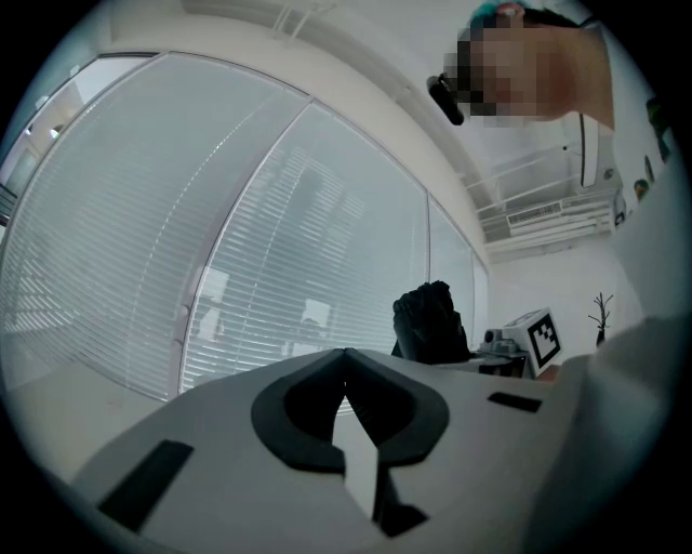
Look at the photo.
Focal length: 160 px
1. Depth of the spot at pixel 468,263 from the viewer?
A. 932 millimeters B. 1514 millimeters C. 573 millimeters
B
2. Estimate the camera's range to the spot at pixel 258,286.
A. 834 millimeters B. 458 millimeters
B
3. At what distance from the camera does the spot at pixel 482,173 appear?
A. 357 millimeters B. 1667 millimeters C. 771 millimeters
B
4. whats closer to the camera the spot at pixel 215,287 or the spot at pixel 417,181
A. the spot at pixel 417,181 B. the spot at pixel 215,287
B
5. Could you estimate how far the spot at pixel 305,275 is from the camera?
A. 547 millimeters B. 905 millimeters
A
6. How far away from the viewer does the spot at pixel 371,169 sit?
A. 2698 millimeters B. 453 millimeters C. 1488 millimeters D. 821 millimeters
D
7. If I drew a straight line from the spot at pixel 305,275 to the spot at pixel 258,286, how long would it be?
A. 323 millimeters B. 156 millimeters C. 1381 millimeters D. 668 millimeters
B
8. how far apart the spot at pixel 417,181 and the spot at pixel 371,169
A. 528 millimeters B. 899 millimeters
A
